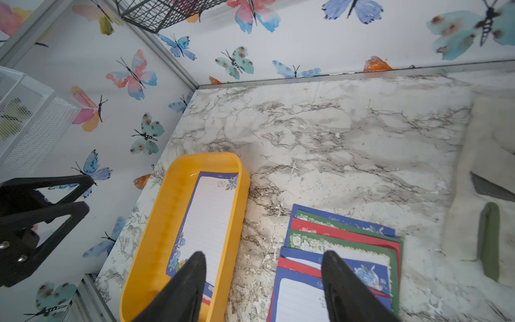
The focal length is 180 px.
finger-to-blue-bordered lined stationery sheet seen at <202, 231> gap: 381mm
